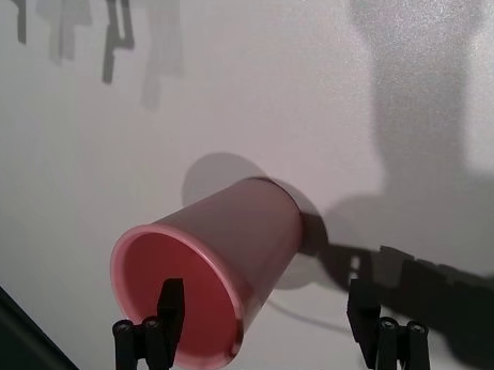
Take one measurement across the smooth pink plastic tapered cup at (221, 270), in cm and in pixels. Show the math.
Physical span ≈ 5.9 cm
Endpoints: (144, 225), (266, 297)
Span in pixels = √((266 - 144)² + (297 - 225)²) = 142 px
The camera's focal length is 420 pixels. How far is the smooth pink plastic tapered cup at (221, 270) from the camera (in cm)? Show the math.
Depth = focal length · physical span / span in pixels = 420 · 5.9 / 142 = 17.5 cm
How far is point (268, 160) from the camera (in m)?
0.226
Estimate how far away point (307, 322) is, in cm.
24.6
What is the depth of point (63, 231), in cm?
34.1
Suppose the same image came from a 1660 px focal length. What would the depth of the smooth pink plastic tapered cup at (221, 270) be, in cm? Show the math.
Depth = focal length · physical span / span in pixels = 1660 · 5.9 / 142 = 69.0 cm
